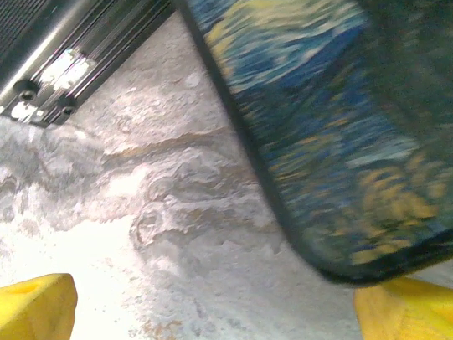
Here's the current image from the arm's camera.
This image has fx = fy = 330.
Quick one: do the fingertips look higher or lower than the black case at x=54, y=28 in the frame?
Lower
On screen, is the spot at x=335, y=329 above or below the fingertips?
Below
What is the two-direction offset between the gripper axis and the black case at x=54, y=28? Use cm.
Left 9.5 centimeters, up 6.2 centimeters
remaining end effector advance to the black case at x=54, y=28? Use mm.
141 millimeters
